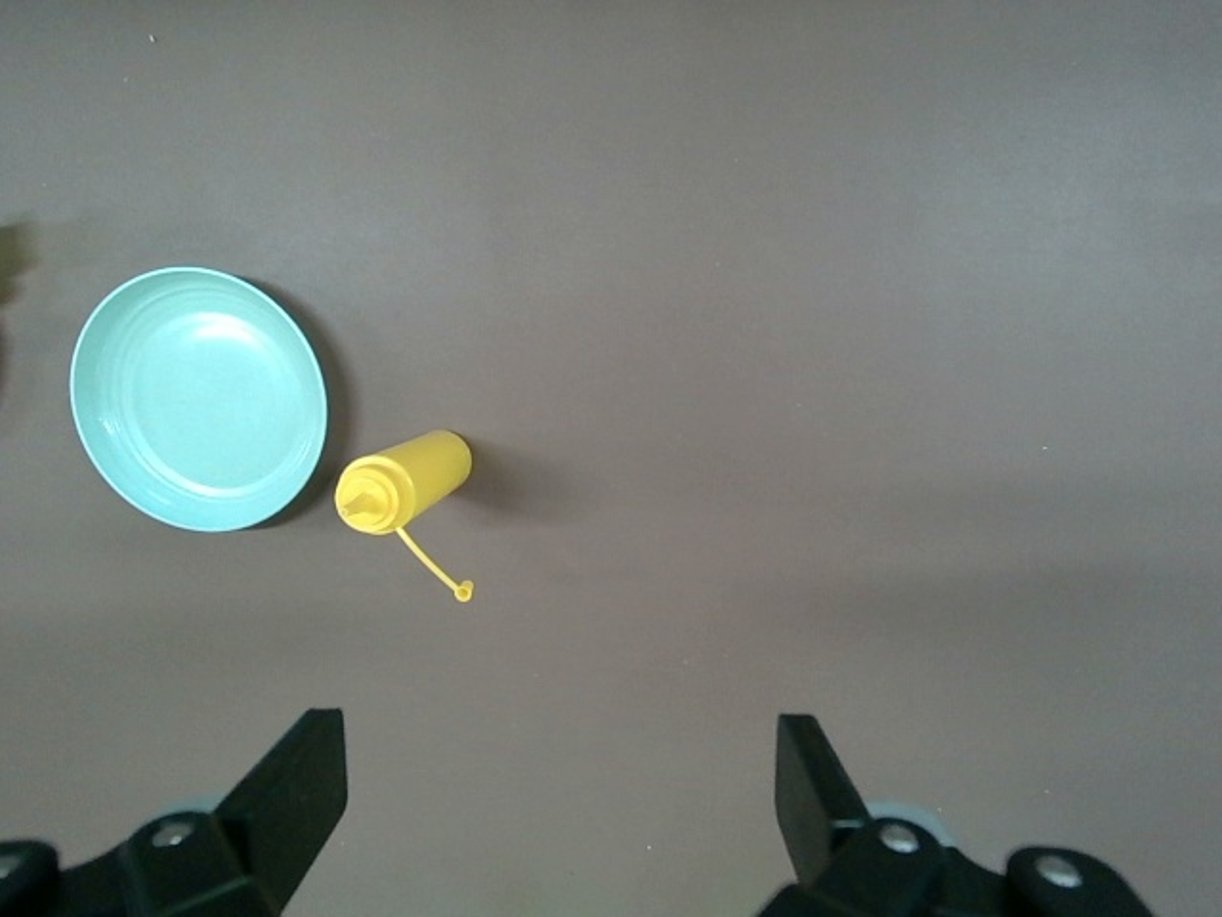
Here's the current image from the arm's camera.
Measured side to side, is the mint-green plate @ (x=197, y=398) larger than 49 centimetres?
No.
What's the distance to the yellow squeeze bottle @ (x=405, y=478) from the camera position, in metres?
0.436 metres.
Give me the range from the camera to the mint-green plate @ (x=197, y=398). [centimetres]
57.0 centimetres.
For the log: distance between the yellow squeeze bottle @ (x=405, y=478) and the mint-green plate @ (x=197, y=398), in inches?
9.8 inches.
